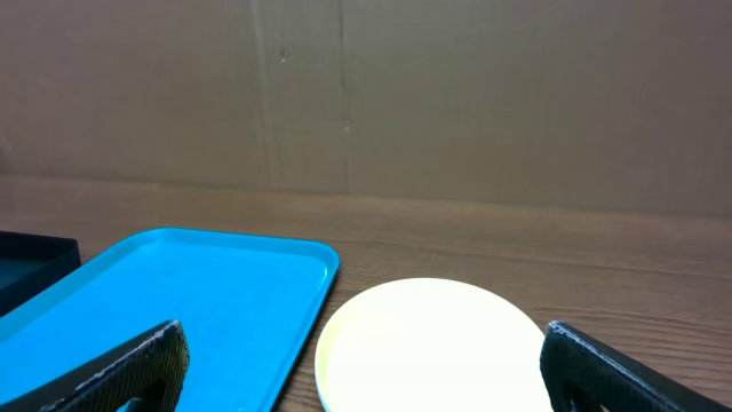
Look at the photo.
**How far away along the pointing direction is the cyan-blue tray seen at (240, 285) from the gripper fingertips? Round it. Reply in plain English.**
Along the gripper's pointing direction, the cyan-blue tray seen at (240, 285) lies ahead of the fingertips by 10 inches.

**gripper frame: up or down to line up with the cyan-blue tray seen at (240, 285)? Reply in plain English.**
For pointing at the cyan-blue tray seen at (240, 285), the required vertical shift in the gripper's frame is down.

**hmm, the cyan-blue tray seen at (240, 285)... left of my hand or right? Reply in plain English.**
Relative to the gripper, the cyan-blue tray seen at (240, 285) is on the left.

